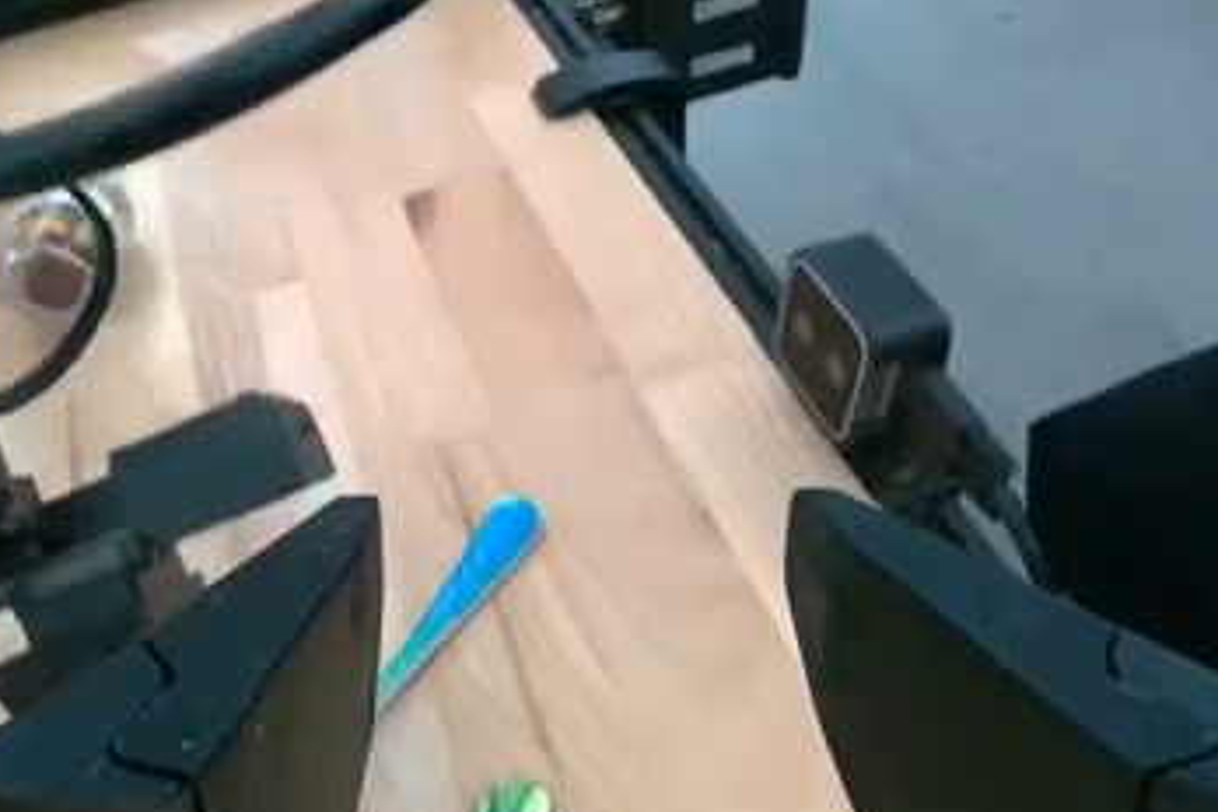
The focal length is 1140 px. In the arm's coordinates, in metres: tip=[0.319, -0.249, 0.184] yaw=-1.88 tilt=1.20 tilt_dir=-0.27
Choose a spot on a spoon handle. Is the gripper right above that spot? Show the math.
Spoon handle: pixel (463, 596)
Where the gripper would land: below the picture
Offset right in the picture: about -0.032 m
Offset up in the picture: about 0.121 m
Picture right, in the arm's axes = (cos(yaw), sin(yaw)) = (cos(-1.88), sin(-1.88)) = (-0.304, -0.953)
Picture up, in the arm's axes = (-sin(yaw), cos(yaw)) = (0.953, -0.304)
Move = offset right * picture right + offset up * picture up = -0.032 * (-0.304, -0.953) + 0.121 * (0.953, -0.304) = (0.125, -0.006) m
New position = tip + move = (0.319, -0.249) + (0.125, -0.006) = (0.444, -0.255) m
Distance to move = sqrt(0.125^2 + (-0.006)^2) = 0.125 m
Lined up (within 0.02 m)? 0.125 >= 0.02, so no
